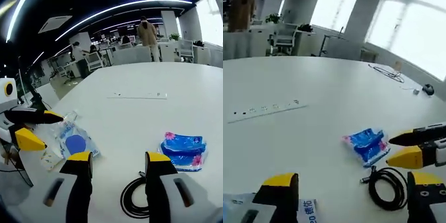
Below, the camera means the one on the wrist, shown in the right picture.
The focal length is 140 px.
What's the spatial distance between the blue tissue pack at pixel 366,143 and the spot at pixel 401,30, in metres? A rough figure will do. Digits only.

2.47

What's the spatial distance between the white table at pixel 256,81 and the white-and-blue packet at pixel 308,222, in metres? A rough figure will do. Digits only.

0.57

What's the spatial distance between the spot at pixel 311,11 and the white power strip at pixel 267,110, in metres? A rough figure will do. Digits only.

4.62

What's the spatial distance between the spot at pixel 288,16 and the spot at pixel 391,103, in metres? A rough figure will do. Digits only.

6.17

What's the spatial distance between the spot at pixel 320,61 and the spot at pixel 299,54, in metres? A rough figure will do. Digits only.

2.46

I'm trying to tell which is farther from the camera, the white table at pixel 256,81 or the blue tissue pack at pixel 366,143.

white table

